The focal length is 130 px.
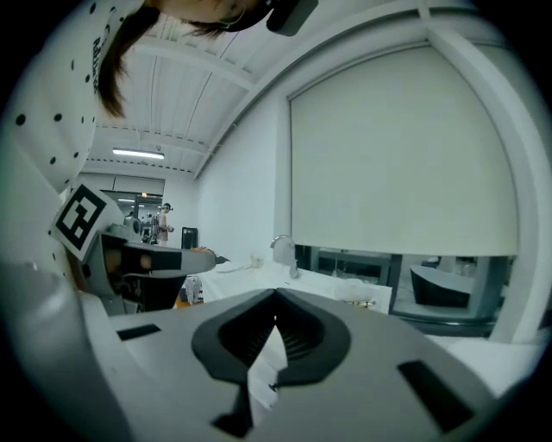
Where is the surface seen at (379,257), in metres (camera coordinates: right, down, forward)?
(0.948, 0.337, 1.001)

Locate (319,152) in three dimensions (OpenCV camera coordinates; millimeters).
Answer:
(323, -528, 907)

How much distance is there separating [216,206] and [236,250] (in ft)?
3.176

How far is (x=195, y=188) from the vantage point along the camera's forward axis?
3.679 m

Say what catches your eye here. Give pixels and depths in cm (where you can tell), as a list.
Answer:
- person [162,222]
- faucet [294,269]: 69.4 cm

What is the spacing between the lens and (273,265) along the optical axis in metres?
0.920

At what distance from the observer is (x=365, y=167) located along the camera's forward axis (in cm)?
67.0

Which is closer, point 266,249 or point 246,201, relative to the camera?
point 266,249

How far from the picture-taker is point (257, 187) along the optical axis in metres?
1.171

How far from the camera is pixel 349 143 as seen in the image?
0.733 metres

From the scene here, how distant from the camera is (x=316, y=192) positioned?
0.919m

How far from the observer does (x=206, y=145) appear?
2360 mm

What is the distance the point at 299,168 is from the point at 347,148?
16.11 inches

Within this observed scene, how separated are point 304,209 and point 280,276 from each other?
0.525 meters

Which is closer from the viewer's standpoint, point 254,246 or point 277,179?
point 277,179

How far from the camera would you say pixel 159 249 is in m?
0.101

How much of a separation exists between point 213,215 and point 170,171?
280.9cm

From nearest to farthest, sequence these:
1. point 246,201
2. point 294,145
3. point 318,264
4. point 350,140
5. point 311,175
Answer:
point 350,140 < point 311,175 < point 294,145 < point 246,201 < point 318,264
